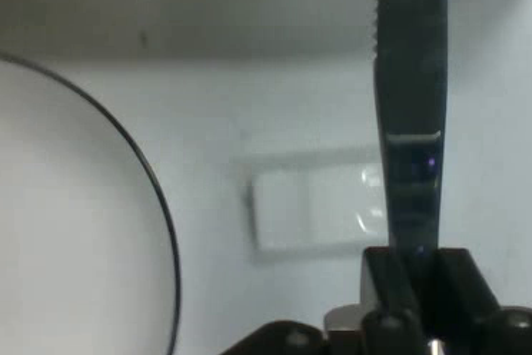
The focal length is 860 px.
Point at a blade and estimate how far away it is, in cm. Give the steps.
Pixel: (409, 72)
Endpoints: (376, 24), (446, 24)
Span in the image = 446 - 376 = 70 px
Physical span ≈ 1.4 cm
Depth = focal length · physical span / span in the image = 860 · 1.4 / 70 = 17.2 cm
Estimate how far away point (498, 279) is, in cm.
35.4
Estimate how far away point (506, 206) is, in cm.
35.6
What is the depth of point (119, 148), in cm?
34.3
